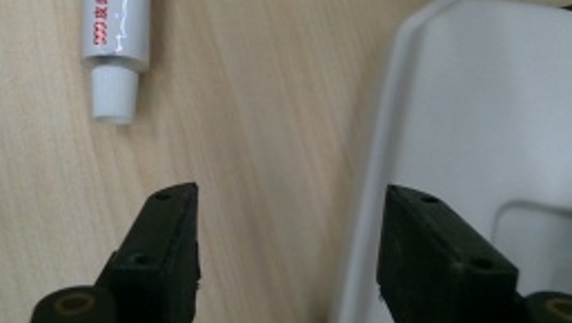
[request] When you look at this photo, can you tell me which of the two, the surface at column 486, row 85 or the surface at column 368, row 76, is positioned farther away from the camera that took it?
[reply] The surface at column 368, row 76
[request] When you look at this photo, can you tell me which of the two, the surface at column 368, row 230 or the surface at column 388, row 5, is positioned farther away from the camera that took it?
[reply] The surface at column 388, row 5
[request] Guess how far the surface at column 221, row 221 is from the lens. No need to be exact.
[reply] 17 centimeters
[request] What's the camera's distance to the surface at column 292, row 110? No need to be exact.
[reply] 17 centimeters
